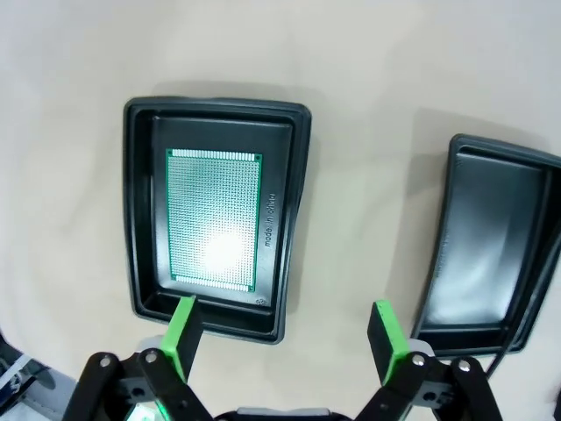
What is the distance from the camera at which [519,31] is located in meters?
0.177

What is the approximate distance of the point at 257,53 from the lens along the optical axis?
214mm

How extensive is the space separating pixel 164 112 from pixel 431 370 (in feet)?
0.785

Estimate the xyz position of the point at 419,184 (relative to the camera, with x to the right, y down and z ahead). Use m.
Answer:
(0.109, -0.027, 0.229)

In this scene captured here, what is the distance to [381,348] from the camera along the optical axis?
110 mm

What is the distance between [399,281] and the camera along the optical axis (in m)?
0.254

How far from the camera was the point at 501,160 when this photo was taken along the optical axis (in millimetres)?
212

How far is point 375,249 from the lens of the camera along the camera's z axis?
0.248 meters

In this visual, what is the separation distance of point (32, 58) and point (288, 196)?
31.6cm

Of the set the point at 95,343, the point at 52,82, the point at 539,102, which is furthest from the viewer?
the point at 95,343

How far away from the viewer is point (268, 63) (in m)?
0.215

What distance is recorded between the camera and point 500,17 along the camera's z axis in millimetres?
177

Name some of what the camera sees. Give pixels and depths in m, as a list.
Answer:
- thin green rectangular circuit board (215, 217): 0.254 m
- shallow black rectangular plastic tray (141, 220): 0.245 m

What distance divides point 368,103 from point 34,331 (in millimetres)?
520

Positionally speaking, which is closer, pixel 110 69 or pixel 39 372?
pixel 110 69

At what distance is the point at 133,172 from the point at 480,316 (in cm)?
33.8

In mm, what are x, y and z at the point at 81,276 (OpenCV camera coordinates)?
(-219, 63, 294)

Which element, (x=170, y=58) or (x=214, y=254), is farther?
(x=214, y=254)
